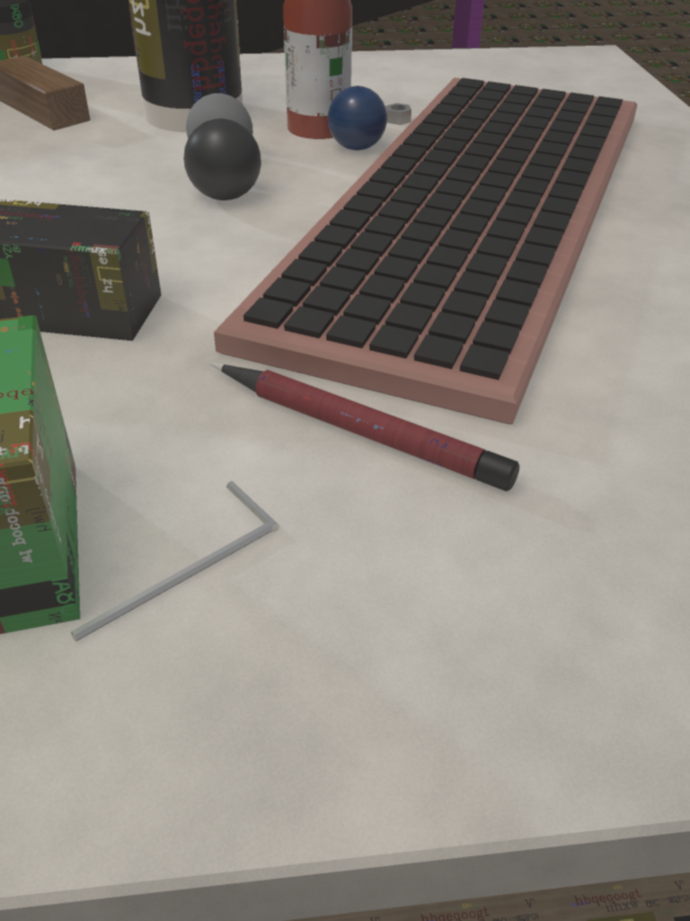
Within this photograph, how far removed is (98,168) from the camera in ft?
1.69

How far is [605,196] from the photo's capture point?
1.616 feet

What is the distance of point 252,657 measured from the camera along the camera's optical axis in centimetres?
25.1

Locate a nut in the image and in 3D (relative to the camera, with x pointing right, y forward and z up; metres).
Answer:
(399, 113), at (0.036, 0.569, 0.232)

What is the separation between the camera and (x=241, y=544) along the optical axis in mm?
281

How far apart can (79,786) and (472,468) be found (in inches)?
6.40

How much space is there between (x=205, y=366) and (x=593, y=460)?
163 millimetres

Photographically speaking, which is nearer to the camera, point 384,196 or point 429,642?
point 429,642

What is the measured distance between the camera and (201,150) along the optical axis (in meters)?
0.45

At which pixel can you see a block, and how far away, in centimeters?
(42, 93), 54.6 centimeters

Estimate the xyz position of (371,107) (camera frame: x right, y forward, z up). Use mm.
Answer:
(16, 513, 213)

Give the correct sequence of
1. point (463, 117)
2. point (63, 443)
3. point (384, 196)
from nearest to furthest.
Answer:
point (63, 443), point (384, 196), point (463, 117)

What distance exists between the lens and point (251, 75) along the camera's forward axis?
64.9 centimetres

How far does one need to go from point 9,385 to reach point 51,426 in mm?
26

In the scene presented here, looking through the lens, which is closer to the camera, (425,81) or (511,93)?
(511,93)

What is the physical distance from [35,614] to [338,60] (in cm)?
40.9

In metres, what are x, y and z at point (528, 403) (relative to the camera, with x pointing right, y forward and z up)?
(0.074, 0.344, 0.023)

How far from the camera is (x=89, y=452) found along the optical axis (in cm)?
31.9

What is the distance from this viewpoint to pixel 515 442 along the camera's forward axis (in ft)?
1.07
